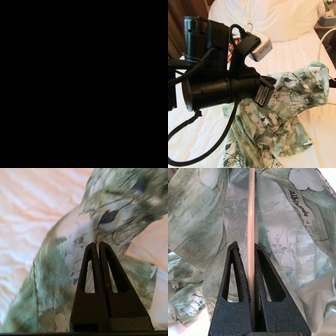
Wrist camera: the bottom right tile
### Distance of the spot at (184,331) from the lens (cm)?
36.8

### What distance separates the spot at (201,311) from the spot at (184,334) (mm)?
60

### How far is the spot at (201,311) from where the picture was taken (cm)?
39.5

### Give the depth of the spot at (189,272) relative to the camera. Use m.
0.446

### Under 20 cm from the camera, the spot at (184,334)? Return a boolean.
False

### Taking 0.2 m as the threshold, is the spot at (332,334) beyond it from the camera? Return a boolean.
True

